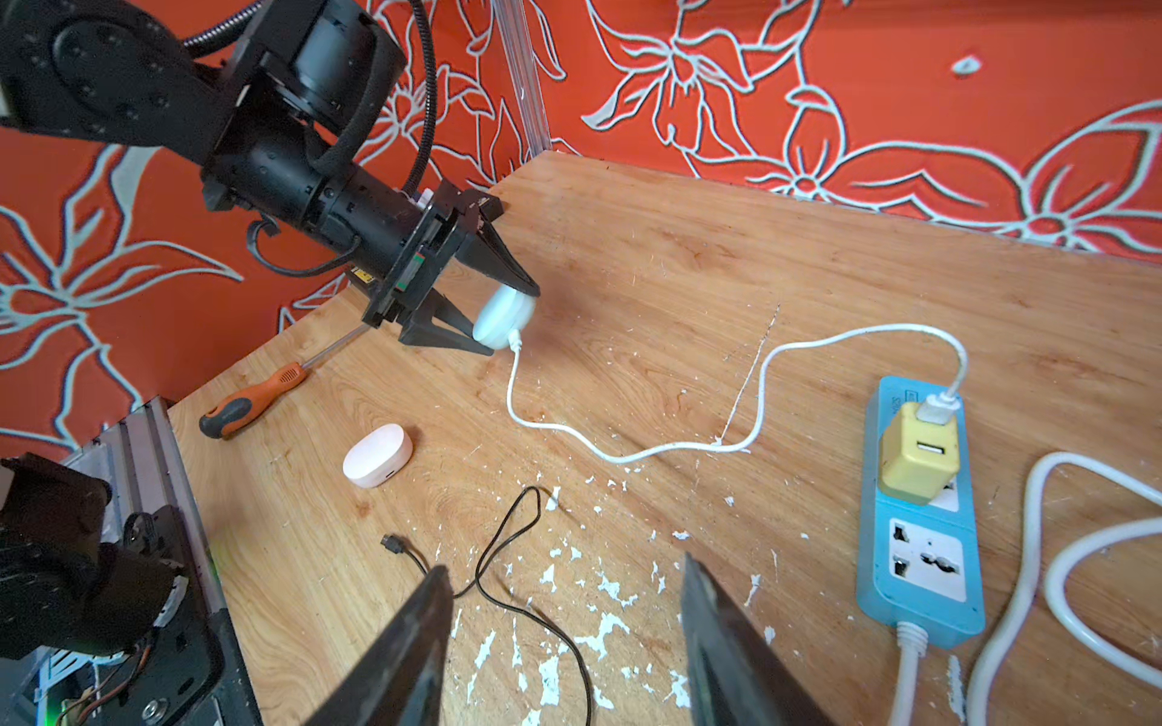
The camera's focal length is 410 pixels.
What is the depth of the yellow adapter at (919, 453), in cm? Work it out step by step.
Physical span ~ 4.9 cm
Edge pixels: (901, 499), (932, 424)
Span in pixels = sqrt((932 - 901)**2 + (499 - 424)**2) = 81 px
Depth = focal length * physical span / span in pixels = 410 * 4.9 / 81 = 24.8 cm
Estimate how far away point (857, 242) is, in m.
0.47
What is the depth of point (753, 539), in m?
0.29
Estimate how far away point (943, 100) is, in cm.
42.7
